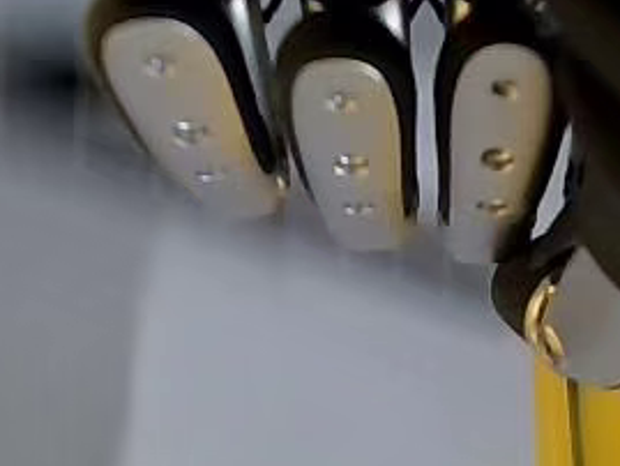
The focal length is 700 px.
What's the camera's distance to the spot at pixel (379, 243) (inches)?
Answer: 4.6 inches
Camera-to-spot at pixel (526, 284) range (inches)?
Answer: 4.2 inches
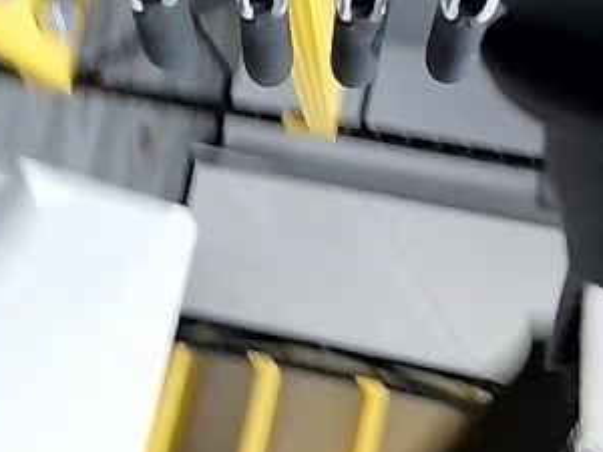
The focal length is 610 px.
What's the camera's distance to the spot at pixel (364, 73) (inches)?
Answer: 7.8 inches
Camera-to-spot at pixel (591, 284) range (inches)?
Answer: 4.9 inches
